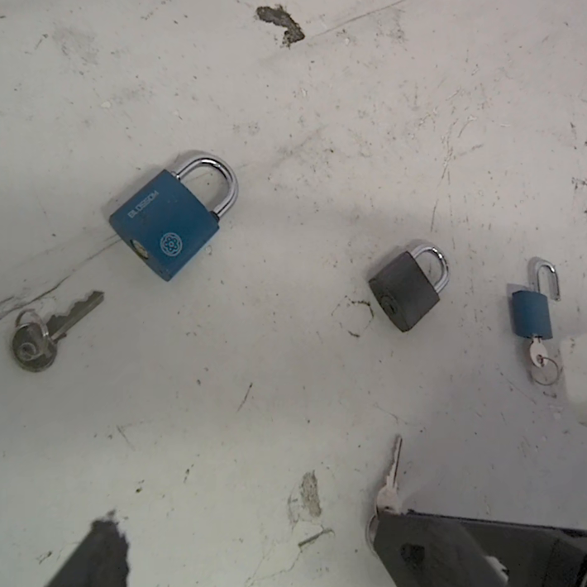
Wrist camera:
If a tracker's offset is estimated x minus true x (rightward positive), and it put the estimate on the key seen at x=36, y=337 when the truth was the big blue padlock seen at x=163, y=223, is the offset negative or positive? Negative.
Which side of the key seen at x=36, y=337, left or right from the camera's view, is farther from the black padlock seen at x=406, y=293 for a hand to reach in? Left.
To make space for a caption beside the big blue padlock seen at x=163, y=223, away from the black padlock seen at x=406, y=293, should the image be padded on the left or right edge? Left.
Suppose the photo is turned upside down. Does the key seen at x=36, y=337 end up nearer the top than the big blue padlock seen at x=163, y=223? Yes.
